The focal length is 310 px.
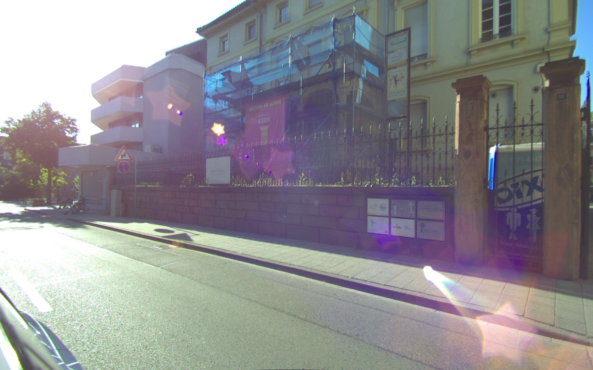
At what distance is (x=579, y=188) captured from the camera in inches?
190

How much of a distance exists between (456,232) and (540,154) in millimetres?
1942

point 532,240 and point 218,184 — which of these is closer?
point 532,240

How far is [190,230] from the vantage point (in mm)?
10606

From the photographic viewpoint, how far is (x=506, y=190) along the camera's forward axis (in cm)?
589

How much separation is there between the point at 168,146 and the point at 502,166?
25501mm

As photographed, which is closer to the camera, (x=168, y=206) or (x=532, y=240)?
(x=532, y=240)

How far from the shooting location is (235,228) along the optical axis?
10.5 metres

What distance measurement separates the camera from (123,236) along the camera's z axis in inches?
407

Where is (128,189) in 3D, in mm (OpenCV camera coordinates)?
(-8827, 275, 16679)

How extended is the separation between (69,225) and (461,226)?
1484cm

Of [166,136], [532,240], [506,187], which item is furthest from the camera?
[166,136]

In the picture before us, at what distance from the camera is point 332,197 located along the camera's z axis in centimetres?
790

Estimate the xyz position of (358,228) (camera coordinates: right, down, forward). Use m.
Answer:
(1.60, 1.06, 7.42)

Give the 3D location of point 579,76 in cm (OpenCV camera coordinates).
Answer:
(452, -164, 485)

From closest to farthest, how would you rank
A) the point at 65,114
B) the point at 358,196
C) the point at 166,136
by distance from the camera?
the point at 358,196
the point at 166,136
the point at 65,114

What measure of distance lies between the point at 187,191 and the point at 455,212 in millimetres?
9979

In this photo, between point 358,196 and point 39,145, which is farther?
point 39,145

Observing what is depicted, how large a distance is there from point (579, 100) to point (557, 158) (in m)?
0.91

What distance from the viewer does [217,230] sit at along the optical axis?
1032cm

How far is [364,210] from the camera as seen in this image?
726 centimetres

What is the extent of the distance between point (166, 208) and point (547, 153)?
13216mm

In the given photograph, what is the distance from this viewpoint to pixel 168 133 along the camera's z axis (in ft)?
87.1
